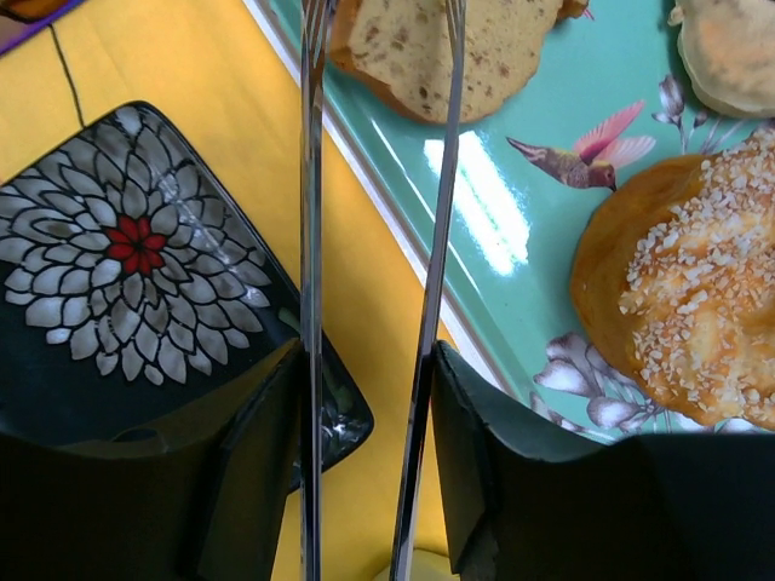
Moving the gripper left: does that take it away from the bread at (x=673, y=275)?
Yes.
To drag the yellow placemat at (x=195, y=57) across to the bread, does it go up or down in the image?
Down.
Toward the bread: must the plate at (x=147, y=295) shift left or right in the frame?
Right.
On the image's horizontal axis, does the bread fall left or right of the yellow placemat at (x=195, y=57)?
Right.
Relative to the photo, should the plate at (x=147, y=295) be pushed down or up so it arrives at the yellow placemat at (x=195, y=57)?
Up.
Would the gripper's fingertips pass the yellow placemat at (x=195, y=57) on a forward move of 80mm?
No.
